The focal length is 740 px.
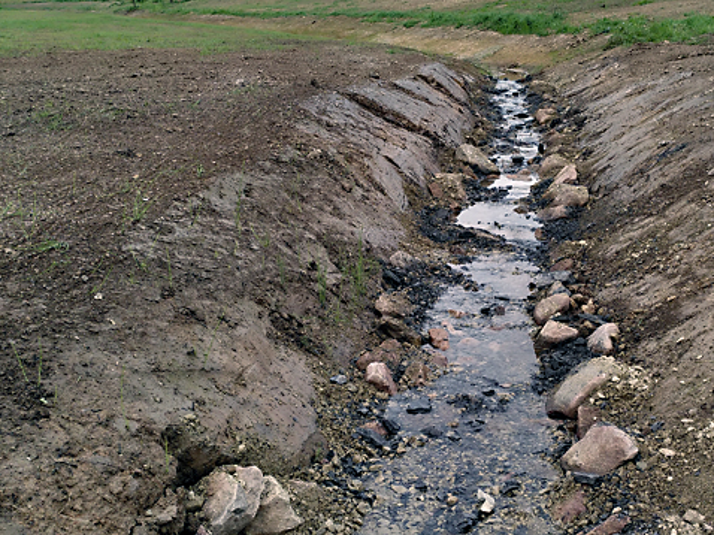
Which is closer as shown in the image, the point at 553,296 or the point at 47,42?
the point at 553,296

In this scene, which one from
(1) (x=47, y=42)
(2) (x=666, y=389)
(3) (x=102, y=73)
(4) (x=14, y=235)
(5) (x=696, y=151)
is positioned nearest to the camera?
(2) (x=666, y=389)

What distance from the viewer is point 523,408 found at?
701 centimetres

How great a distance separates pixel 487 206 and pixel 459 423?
681 centimetres

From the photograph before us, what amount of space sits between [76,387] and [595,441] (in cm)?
400

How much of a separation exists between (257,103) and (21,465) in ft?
32.7

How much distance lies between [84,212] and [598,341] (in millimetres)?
5581

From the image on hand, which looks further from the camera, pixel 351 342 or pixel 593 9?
pixel 593 9

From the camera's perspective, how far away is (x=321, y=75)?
17.3 m

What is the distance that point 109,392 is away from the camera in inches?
217

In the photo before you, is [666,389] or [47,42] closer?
[666,389]

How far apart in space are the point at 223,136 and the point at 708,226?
7019 mm

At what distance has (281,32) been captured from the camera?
3672 cm

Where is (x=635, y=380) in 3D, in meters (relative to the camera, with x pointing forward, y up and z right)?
(6.61, -1.05, 2.60)

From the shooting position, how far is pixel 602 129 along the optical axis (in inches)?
584

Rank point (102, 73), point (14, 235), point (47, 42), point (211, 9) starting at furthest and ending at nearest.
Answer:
point (211, 9) → point (47, 42) → point (102, 73) → point (14, 235)

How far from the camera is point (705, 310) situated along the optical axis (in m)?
6.99

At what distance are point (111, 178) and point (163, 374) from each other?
4.25 m

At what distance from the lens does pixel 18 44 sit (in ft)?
81.2

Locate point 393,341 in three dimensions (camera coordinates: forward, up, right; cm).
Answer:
(820, -82, 42)

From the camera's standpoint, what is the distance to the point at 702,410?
18.9ft

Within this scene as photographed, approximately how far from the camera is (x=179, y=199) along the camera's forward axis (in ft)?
28.0

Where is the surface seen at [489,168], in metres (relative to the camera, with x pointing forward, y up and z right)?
(14.94, 2.04, 2.73)
